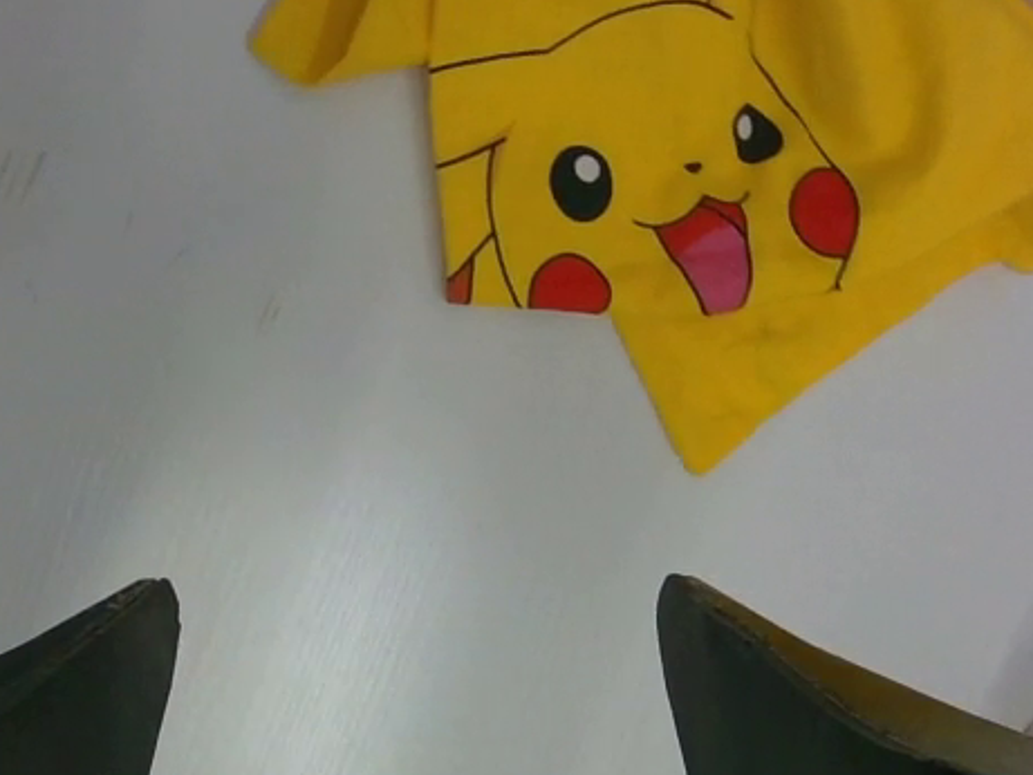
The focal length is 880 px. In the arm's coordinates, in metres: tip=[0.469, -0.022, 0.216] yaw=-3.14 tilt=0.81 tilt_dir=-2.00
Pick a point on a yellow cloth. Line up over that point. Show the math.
Yellow cloth: at (738, 151)
Where the gripper would land: (211, 470)
Error right in the image ≈ 0.215 m
Error up in the image ≈ 0.124 m
Image right, in the arm's axes = (cos(yaw), sin(yaw)) = (cos(-3.14), sin(-3.14)) = (-1.000, -0.002)
Image up, in the arm's axes = (-sin(yaw), cos(yaw)) = (0.002, -1.000)
Move = error right × image right + error up × image up = 0.215 × (-1.000, -0.002) + 0.124 × (0.002, -1.000) = (-0.215, -0.124) m
Goal = tip + move = (0.469, -0.022) + (-0.215, -0.124) = (0.254, -0.146) m
Distance to move = √((-0.215)² + (-0.124)²) = 0.248 m
Lined up before moving (within 0.02 m)? 0.248 ≥ 0.02, so no
